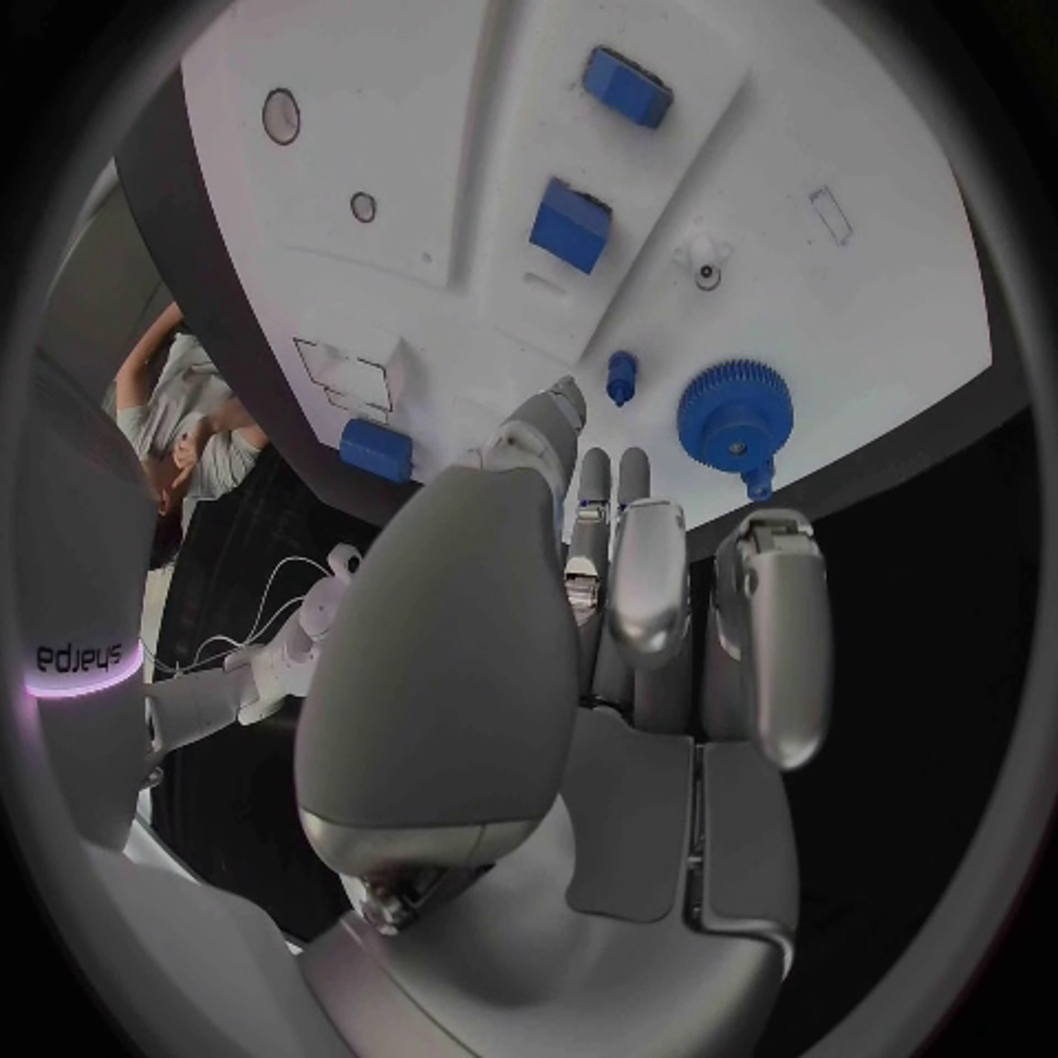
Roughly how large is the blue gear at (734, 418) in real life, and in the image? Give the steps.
Actual size ≈ 4.7 cm
Edge pixels: (718, 468), (752, 363)
Apparent size = √((752 - 718)² + (468 - 363)²) = 110 px
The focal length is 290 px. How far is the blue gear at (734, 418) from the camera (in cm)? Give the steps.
Distance = focal length · actual size / apparent size = 290 · 4.7 / 110 = 12.4 cm
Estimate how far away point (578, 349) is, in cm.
12.2
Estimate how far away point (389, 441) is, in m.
0.22
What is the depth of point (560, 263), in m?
0.09
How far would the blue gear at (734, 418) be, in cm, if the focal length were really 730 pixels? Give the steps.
Distance = focal length · actual size / apparent size = 730 · 4.7 / 110 = 31.2 cm
